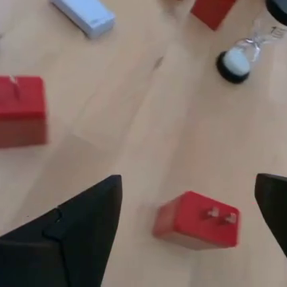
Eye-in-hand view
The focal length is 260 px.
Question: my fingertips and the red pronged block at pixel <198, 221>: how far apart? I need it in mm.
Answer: The red pronged block at pixel <198, 221> is located 70 millimetres from the end effector's fingertips.

